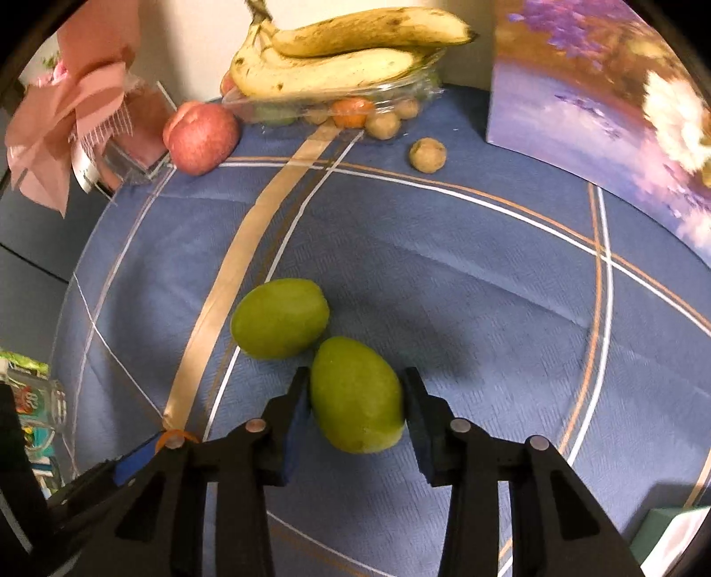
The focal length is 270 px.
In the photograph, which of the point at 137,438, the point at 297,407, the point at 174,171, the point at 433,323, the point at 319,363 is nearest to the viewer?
the point at 297,407

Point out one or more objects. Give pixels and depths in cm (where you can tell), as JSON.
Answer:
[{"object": "flower painting", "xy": [599, 102]}, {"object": "pink gift box", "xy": [89, 119]}, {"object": "oval green fruit", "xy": [355, 394], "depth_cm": 10.0}, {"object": "glass", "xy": [40, 399]}, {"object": "clear tray", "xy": [413, 84]}, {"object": "round green fruit", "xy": [279, 318], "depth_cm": 12.3}]

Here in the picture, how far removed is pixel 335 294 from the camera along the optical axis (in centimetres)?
15.1

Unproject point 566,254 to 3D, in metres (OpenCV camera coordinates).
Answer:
(0.127, -0.030, 0.125)

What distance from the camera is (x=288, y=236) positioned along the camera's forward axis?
172 mm

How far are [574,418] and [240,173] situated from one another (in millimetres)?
305

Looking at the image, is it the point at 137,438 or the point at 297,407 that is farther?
the point at 137,438

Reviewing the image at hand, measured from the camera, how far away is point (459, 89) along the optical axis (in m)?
0.193

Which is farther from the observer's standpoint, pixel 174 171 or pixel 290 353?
pixel 174 171

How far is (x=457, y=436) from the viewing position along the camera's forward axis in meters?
0.071

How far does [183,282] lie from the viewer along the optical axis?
0.617 ft

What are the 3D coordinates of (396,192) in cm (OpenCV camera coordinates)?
(2.7, -7.2, 16.4)

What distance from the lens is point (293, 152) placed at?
0.669 ft

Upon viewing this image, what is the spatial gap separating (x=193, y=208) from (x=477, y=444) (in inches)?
10.80

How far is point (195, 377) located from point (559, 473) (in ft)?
0.654

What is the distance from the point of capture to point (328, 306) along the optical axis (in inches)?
5.40

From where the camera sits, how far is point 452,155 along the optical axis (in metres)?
0.165

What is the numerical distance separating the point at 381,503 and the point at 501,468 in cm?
7.9
